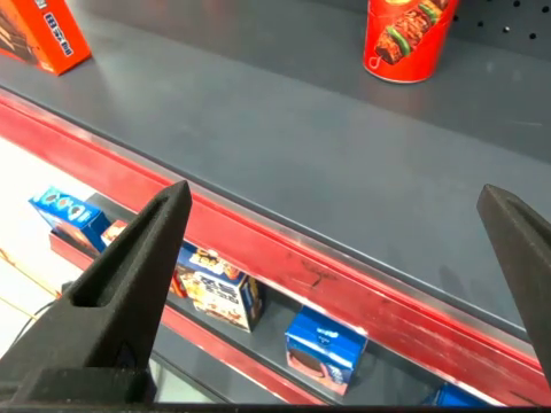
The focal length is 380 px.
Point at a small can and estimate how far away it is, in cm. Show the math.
Pixel: (408, 22)
Edge pixels: (365, 41), (443, 41)
Size in the image = 443 − 365 = 78 px
Real size ≈ 6.9 cm
Depth = focal length × real size ÷ size in the image = 380 × 6.9 ÷ 78 = 33.6 cm
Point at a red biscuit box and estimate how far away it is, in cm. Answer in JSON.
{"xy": [28, 29], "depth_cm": 32.1}
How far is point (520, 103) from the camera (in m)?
0.363
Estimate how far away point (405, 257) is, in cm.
25.5
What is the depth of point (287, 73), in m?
0.370
